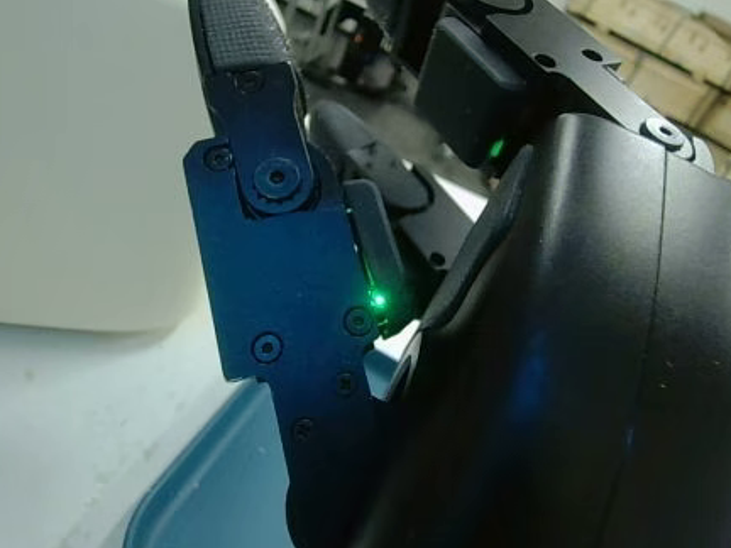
The image puts pixel column 273, row 144 at a depth of 77 mm.
The depth of pixel column 307, row 217 is 77 mm.
The range from the camera to pixel column 170, row 515 is 193 mm.
Along the camera's viewing axis, pixel column 655, row 76 is 2569 mm out.
Looking through the camera, pixel column 122, row 371 is about 239 mm away.
Pixel column 601, row 14 and pixel column 552, row 467 differ in depth, and the closer of them is pixel column 552, row 467.
The distance from pixel column 307, row 217 to pixel column 655, row 76 is 3132 mm.
